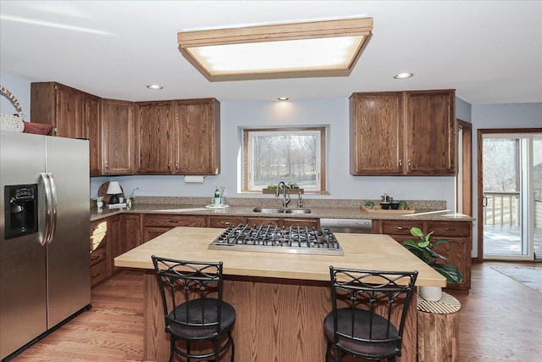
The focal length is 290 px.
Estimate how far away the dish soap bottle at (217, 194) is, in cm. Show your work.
Opposite edges: (217, 186), (217, 206)
True size: about 28.2 cm
Size in the image = 206 - 186 = 20 px
Distance = focal length * true size / size in the image = 290 * 28.2 / 20 = 408.9 cm
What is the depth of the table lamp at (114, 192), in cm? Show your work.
Opposite edges: (114, 181), (114, 204)
True size: about 32.8 cm
Size in the image = 204 - 181 = 23 px
Distance = focal length * true size / size in the image = 290 * 32.8 / 23 = 413.6 cm
